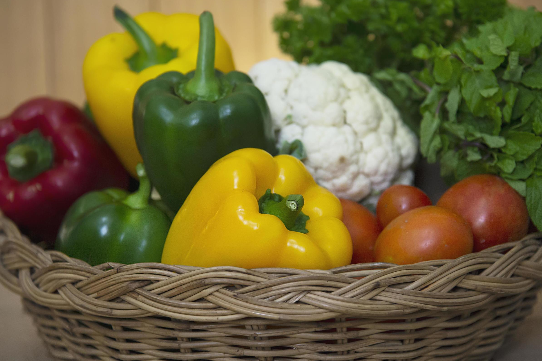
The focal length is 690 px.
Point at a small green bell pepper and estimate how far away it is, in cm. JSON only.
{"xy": [197, 121], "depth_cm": 40.6}
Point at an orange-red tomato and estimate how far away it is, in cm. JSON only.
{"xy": [424, 237], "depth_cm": 37.7}
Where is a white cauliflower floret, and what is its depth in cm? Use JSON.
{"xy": [338, 126], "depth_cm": 49.0}
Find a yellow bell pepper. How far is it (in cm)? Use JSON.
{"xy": [258, 217], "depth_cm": 36.1}
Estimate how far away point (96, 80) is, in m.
0.483
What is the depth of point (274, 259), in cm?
36.3
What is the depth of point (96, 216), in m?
0.414
